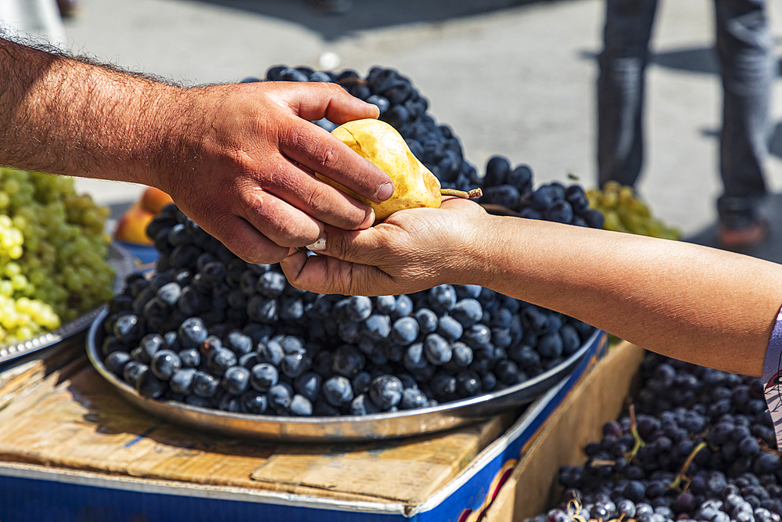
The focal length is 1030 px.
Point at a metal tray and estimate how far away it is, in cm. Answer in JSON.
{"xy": [337, 423], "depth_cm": 85.3}
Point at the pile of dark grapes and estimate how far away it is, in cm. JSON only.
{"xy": [333, 336], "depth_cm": 91.0}
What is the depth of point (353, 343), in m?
0.89
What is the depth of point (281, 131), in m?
0.77
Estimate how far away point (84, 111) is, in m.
0.80
